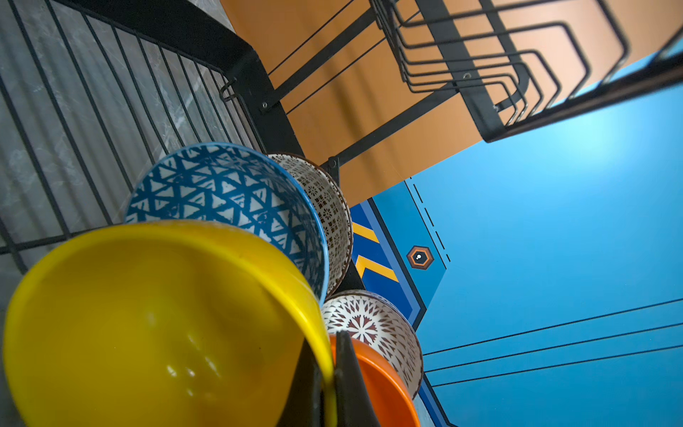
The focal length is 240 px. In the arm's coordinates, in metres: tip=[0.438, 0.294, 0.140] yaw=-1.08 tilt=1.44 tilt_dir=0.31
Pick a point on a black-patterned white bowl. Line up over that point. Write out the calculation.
Black-patterned white bowl: pixel (356, 312)
Spot straight below the gripper: (237, 376)
Offset right in the image ~ 0.120 m
Offset up in the image ~ 0.085 m
Image right, in the arm's axes = (cos(yaw), sin(yaw)) = (cos(-1.08), sin(-1.08)) = (0.471, -0.882)
Image up, in the arm's axes = (-sin(yaw), cos(yaw)) = (0.882, 0.471)
Move = offset right * image right + offset up * image up = 0.120 * (0.471, -0.882) + 0.085 * (0.882, 0.471) = (0.131, -0.066) m
Goal = tip + move = (0.438, 0.294) + (0.131, -0.066) = (0.569, 0.228) m
Distance to move = sqrt(0.131**2 + (-0.066)**2) = 0.147 m
Lined up before the move (within 0.02 m)? 0.147 >= 0.02, so no
